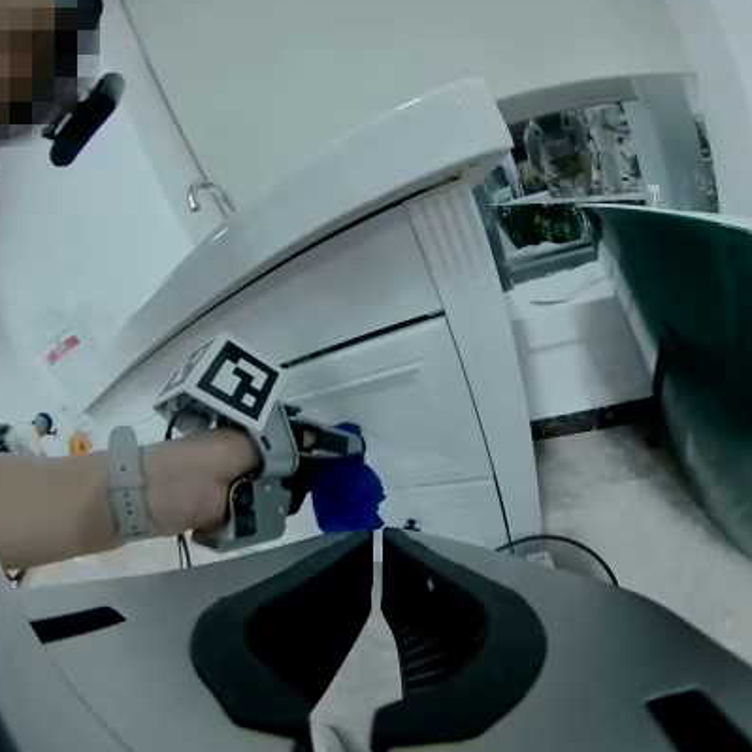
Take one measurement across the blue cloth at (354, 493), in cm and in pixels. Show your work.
Physical size ≈ 7.5 cm
Edges: (311, 495), (383, 492)
Apparent size = sqrt((383 - 311)^2 + (495 - 492)^2) = 72 px
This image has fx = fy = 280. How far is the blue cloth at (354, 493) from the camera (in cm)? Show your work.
Depth = focal length * physical size / apparent size = 280 * 7.5 / 72 = 29.2 cm
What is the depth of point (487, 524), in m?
0.39
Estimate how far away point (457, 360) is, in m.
0.25
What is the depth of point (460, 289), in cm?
21.3
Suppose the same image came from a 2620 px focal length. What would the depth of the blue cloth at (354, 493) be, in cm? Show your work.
Depth = focal length * physical size / apparent size = 2620 * 7.5 / 72 = 272.9 cm
